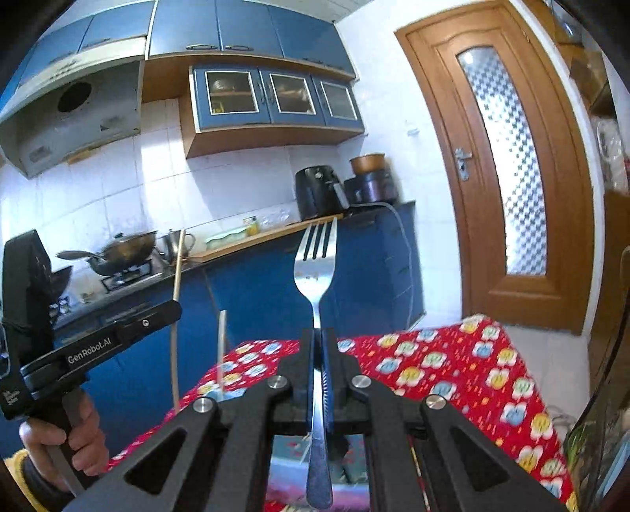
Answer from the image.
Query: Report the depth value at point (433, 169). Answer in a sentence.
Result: From where the picture was taken, point (433, 169) is about 119.8 cm away.
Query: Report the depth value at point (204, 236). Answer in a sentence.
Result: From where the picture was taken, point (204, 236) is about 115.1 cm away.
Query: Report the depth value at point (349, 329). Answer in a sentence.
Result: From where the picture was taken, point (349, 329) is about 111.1 cm away.
